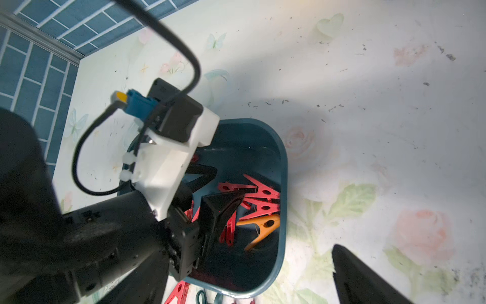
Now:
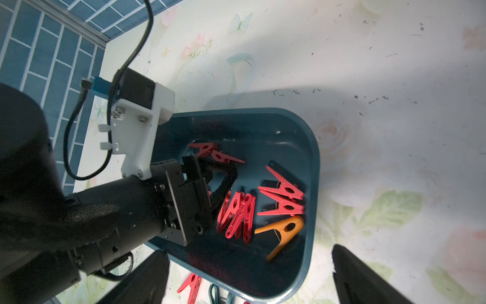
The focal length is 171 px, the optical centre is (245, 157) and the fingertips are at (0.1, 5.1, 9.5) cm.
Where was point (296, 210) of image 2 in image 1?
[272, 209]
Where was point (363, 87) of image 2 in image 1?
[323, 97]
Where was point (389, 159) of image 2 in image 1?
[348, 157]
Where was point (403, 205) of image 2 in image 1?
[362, 196]
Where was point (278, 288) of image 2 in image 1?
[257, 281]
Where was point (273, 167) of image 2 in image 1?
[249, 175]
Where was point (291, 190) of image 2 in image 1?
[268, 192]
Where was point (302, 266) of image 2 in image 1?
[278, 257]
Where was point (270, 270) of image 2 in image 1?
[250, 266]
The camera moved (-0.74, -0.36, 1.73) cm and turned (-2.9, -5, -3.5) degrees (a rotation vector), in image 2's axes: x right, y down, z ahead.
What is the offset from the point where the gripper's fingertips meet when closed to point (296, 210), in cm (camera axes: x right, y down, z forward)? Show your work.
Same point in image 1: (272, 209)
Lens distortion: small, but non-square pixels can throw off triangulation
Depth ≈ 19.6 cm
Right of the camera ≈ 5.8 cm
Down from the camera ≈ 5.7 cm
From the fingertips = (right, down, depth) - fingertips = (5.8, 5.7, 19.6) - (0.1, 5.1, 9.5) = (5.7, 0.6, 10.1) cm
Between the fingers? no
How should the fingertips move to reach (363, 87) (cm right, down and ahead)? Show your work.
Same point in image 1: (323, 97)
Lens distortion: small
Without the rotation = (323, 97) rotated by (2.9, 5, 3.5) degrees = (348, 90)
Shift in x = 348 - 363 = -15 px
Pixels from centre = 348 - 245 = 103 px
Depth = (focal length · move right - pixels from centre · move ahead) / shift = (171 · (-0.74) - 103 · 1.73) / (-15) = (-126.54 - 178.19) / (-15) = -304.73 / (-15) = 20.3 cm
Right of the camera ≈ 14.1 cm
Down from the camera ≈ -7.8 cm
From the fingertips = (right, down, depth) - fingertips = (14.1, -7.8, 20.3) - (0.1, 5.1, 9.5) = (14.0, -12.9, 10.8) cm
Between the fingers? no
